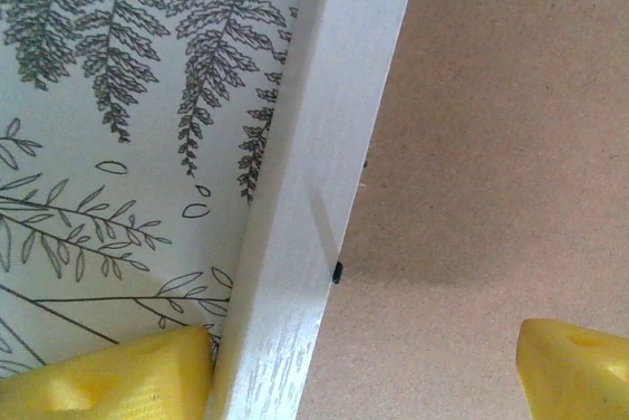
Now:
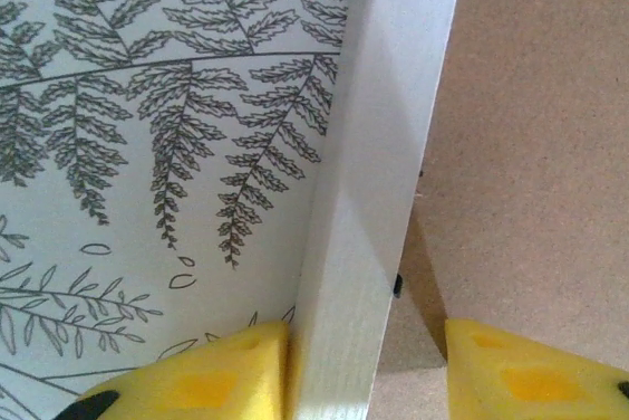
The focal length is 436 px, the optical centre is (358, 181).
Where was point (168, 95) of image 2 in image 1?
[209, 18]
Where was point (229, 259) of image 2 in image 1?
[245, 193]
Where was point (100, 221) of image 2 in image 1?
[121, 138]
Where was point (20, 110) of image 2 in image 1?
[53, 7]
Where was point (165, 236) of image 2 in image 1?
[185, 162]
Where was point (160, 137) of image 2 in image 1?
[194, 60]
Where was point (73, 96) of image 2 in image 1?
[111, 2]
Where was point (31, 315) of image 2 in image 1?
[33, 230]
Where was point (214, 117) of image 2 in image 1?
[250, 48]
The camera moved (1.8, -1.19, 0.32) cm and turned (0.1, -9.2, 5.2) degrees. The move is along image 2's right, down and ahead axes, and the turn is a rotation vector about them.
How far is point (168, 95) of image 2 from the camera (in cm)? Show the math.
Same point in image 1: (209, 18)
Lens distortion: small
Without the rotation = (209, 18) rotated by (-0.1, 9.2, -5.2) degrees = (270, 36)
Shift in x = 270 - 168 = 102 px
Pixels from centre = 270 - 358 = -88 px
Depth = (focal length * move right - pixels from centre * move ahead) / shift = (436 * 1.8 - (-88) * 0.32) / 102 = (784.8 - (-28.16)) / 102 = 812.96 / 102 = 8.0 cm
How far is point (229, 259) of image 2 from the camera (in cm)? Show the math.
Same point in image 1: (245, 193)
Lens distortion: small
Without the rotation = (245, 193) rotated by (-0.1, 9.2, -5.2) degrees = (319, 200)
Shift in x = 319 - 229 = 90 px
Pixels from centre = 319 - 358 = -39 px
Depth = (focal length * move right - pixels from centre * move ahead) / shift = (436 * 1.8 - (-39) * 0.32) / 90 = (784.8 - (-12.48)) / 90 = 797.28 / 90 = 8.9 cm
